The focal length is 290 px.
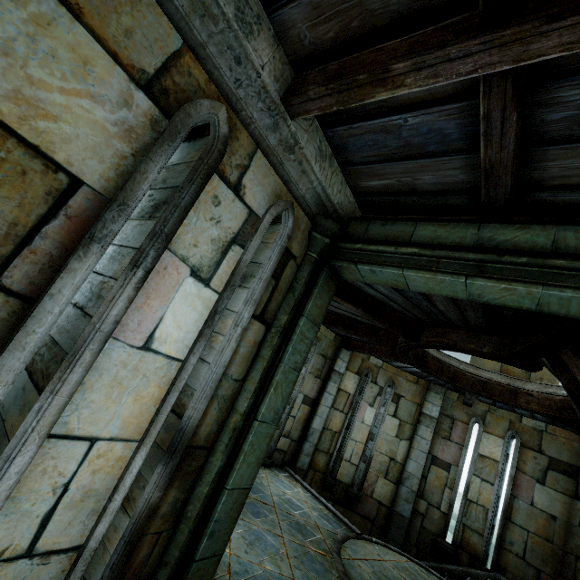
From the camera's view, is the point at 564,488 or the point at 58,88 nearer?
the point at 58,88

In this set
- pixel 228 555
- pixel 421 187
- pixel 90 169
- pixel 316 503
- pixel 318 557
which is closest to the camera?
pixel 90 169

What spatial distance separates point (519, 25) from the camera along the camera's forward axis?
51.3 inches

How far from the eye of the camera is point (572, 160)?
1987 millimetres

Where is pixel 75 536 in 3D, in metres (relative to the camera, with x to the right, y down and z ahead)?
(-1.32, 1.51, 1.78)

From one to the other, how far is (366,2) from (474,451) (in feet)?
35.4

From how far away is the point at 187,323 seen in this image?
212 centimetres

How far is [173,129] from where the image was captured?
1.77 meters

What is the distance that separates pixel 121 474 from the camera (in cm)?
193

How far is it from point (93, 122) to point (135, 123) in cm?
22

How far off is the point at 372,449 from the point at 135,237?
9.87 metres

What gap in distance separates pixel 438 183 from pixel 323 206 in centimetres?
107

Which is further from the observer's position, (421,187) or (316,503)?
(316,503)

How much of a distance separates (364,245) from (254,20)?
1.93m

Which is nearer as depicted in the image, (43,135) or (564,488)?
(43,135)

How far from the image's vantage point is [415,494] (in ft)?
28.5

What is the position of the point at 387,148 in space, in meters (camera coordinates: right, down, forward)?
(0.85, -1.23, 2.52)

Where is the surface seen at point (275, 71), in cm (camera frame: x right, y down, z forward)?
(-11, -160, 212)

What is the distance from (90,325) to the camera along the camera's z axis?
165 centimetres

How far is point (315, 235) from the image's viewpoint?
3027 mm

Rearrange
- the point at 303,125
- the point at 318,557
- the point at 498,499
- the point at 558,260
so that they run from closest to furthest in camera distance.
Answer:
the point at 558,260
the point at 303,125
the point at 318,557
the point at 498,499

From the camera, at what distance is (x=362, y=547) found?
18.7 ft

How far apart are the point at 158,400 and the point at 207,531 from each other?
4.62 feet
